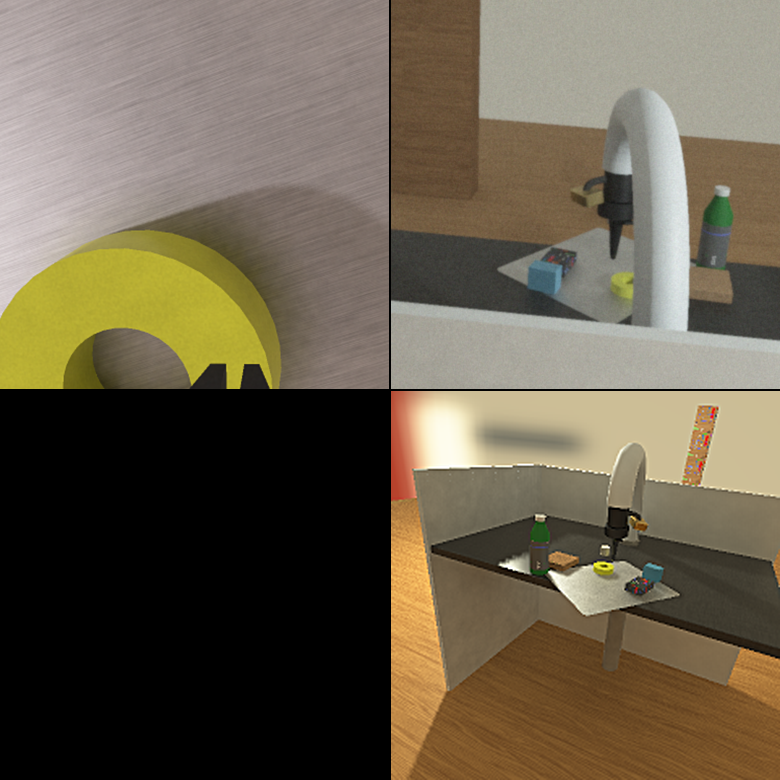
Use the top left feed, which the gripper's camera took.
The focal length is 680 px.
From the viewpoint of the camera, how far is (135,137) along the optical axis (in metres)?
0.176

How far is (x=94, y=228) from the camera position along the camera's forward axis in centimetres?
18.3

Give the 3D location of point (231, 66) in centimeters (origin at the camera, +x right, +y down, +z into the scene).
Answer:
(0.9, -3.1, 16.8)

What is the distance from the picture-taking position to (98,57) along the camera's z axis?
0.175 m

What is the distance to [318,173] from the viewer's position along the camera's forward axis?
167 millimetres

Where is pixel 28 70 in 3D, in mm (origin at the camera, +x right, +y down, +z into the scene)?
(-42, -32, 180)

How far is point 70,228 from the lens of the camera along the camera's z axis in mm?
185

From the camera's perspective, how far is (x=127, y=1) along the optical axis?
171 millimetres

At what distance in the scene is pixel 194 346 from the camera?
6.38 inches

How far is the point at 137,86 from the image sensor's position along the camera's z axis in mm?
174

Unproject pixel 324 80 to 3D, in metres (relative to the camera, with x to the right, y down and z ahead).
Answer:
(0.031, -0.028, 0.163)

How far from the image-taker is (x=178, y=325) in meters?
0.162
